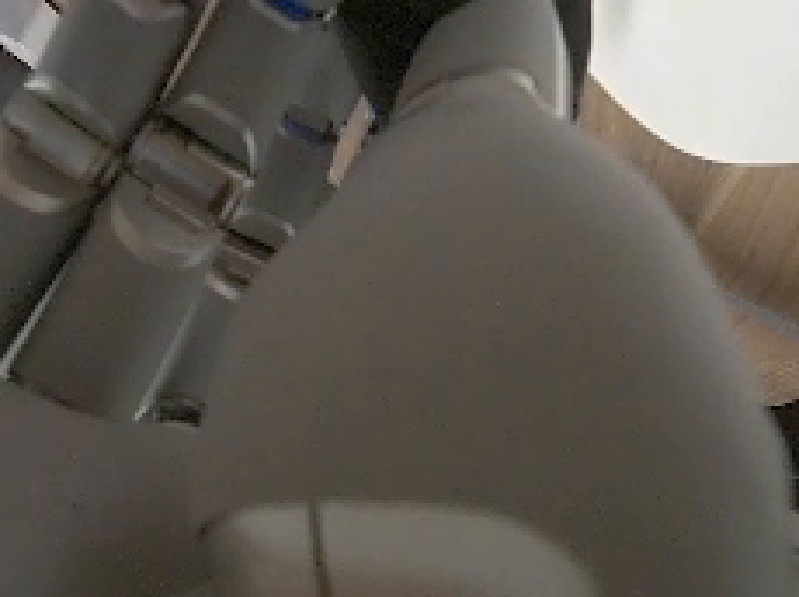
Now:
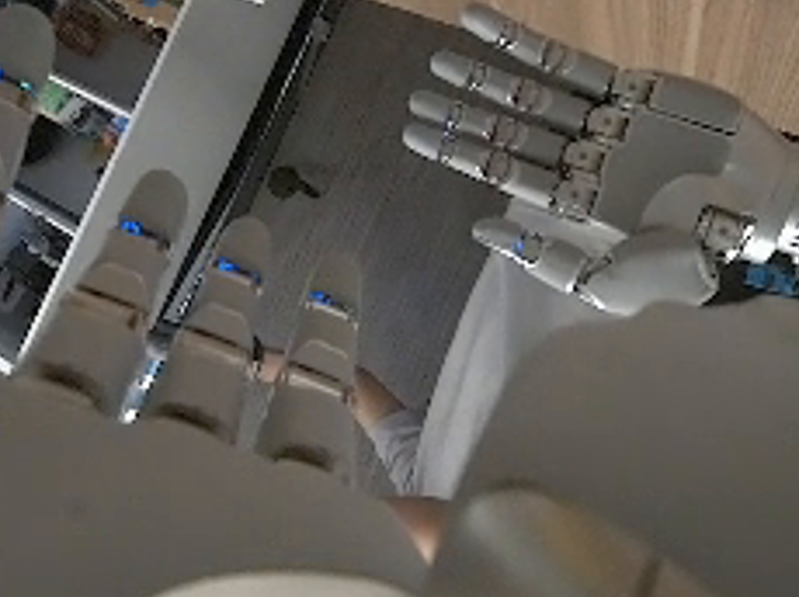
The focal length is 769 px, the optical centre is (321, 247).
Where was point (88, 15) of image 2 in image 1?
out of view
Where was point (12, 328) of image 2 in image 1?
out of view
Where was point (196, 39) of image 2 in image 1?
hidden
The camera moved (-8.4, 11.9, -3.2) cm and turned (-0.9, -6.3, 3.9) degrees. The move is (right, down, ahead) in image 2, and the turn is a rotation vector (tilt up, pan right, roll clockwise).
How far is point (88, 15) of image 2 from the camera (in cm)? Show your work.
In image 1: out of view, so can't triangulate
Estimated depth: about 215.0 cm
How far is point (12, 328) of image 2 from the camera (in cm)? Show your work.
In image 1: out of view, so can't triangulate
Estimated depth: about 193.4 cm
